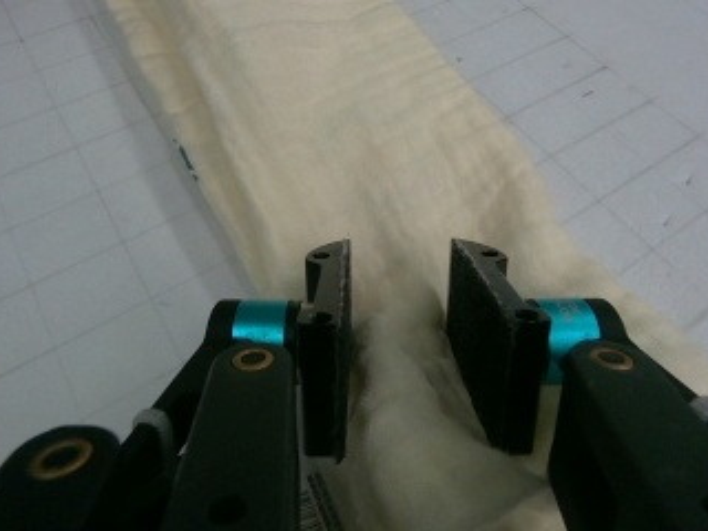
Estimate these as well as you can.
[request] Give me the range from the camera to point [1, 153].
[reply] 5.4 in
[request] Of the two, point [545, 47] and point [335, 120], which is closest to the camera?
[reply] Point [335, 120]
[request] Looking at this photo, what's the depth of point [463, 189]?
[reply] 4.8 in
[request] Of point [485, 319] and point [151, 332], which sits deeper in the scene?
[reply] Point [151, 332]
